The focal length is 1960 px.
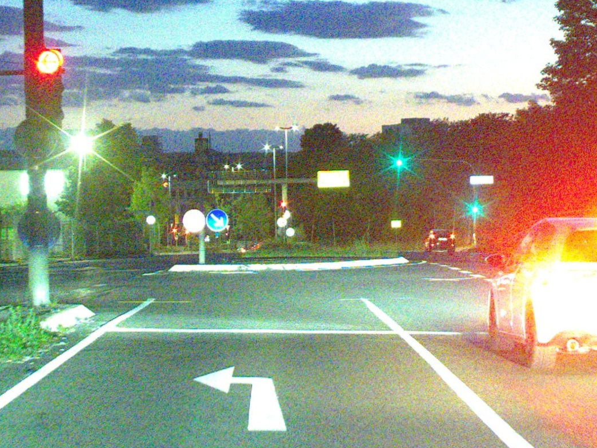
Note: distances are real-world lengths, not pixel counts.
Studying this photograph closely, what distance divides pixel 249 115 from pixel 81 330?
30510 mm

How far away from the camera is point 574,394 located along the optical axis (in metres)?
16.4

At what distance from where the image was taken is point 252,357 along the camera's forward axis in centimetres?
1981

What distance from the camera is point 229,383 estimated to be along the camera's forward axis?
55.5ft

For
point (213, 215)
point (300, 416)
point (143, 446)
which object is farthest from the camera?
point (213, 215)

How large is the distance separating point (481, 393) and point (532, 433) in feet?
9.20

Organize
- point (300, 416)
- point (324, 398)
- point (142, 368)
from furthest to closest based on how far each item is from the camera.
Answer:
point (142, 368)
point (324, 398)
point (300, 416)

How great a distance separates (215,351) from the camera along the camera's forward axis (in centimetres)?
2076

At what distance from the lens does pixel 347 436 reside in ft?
43.1

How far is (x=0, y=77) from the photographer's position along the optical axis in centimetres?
5437

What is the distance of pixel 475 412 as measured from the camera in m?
14.7

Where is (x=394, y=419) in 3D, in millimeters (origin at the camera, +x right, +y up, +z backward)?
(694, -1404, -14191)

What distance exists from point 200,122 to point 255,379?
120ft

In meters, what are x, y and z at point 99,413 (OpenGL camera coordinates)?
(-1.47, -1.39, -14.40)

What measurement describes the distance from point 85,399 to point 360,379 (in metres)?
3.05

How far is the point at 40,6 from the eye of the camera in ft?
88.6

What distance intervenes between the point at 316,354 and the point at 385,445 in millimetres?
7613

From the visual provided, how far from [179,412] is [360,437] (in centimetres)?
185

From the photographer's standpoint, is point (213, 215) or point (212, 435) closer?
point (212, 435)

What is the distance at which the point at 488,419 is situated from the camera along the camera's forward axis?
46.7ft

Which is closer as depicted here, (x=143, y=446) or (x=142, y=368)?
(x=143, y=446)

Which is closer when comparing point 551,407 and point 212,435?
point 212,435

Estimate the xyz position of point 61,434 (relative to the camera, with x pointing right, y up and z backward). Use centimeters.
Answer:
(-158, -139, -1303)
